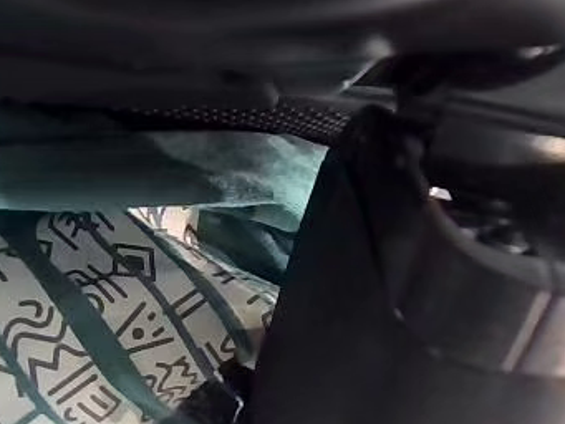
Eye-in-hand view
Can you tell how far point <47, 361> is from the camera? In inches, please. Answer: 3.1 in
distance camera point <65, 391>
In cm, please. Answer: 7.8 cm
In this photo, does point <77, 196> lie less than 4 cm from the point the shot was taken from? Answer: No
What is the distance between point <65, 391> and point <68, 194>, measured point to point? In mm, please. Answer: 33 mm
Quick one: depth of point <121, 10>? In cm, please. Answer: 4.7 cm
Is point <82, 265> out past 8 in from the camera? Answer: No
